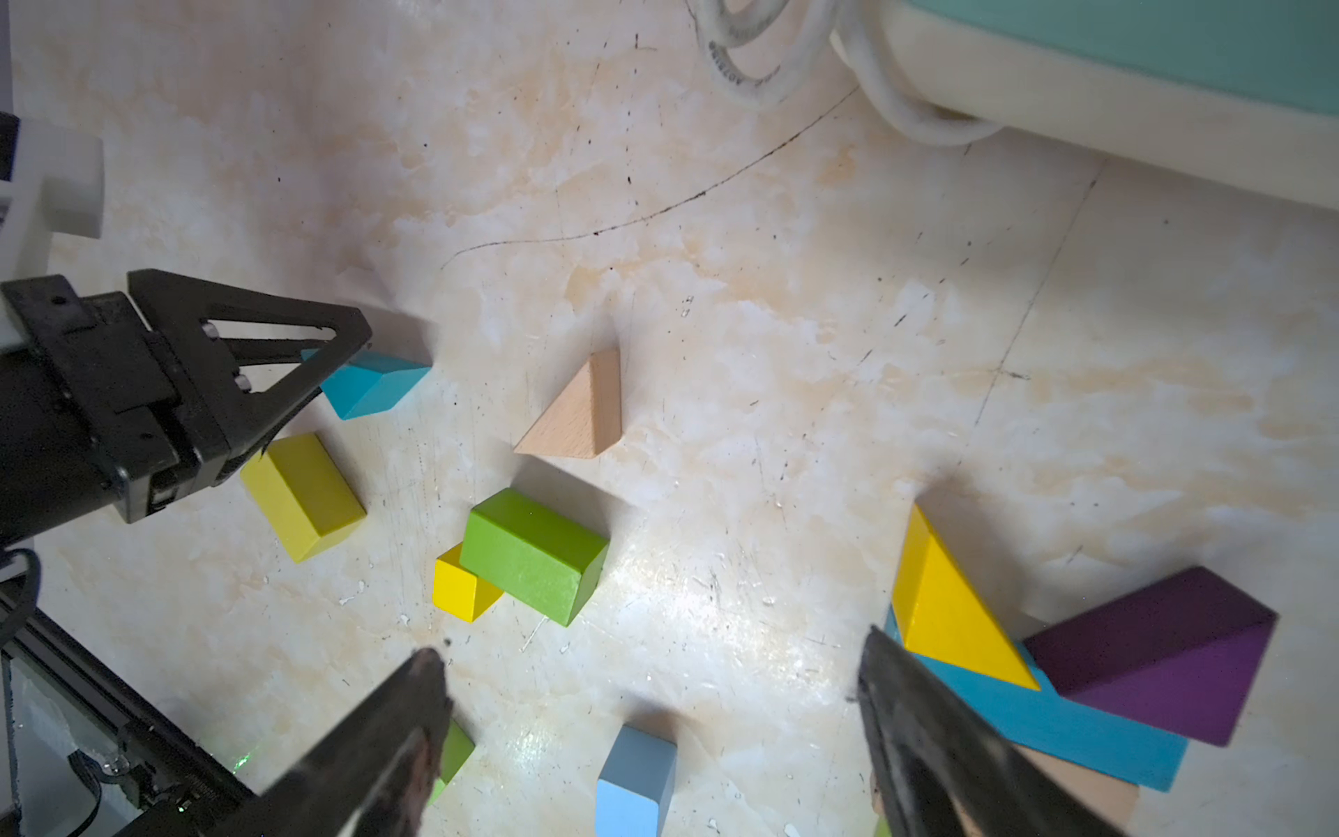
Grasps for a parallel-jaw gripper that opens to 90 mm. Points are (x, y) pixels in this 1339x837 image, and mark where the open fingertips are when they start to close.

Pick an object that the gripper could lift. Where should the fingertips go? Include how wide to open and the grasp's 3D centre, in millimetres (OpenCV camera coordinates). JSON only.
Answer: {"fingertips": [[559, 377], [635, 458]], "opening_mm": 50, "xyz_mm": [-27, 5, 213]}

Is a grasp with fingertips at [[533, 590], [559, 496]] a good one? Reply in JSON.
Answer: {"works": true}

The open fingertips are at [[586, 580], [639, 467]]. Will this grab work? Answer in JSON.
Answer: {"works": false, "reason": "finger_hits_object"}

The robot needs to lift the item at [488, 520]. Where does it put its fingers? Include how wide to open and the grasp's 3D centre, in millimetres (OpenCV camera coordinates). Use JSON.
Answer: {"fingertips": [[492, 474], [618, 578]], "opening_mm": 79, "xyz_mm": [-50, 55, 229]}

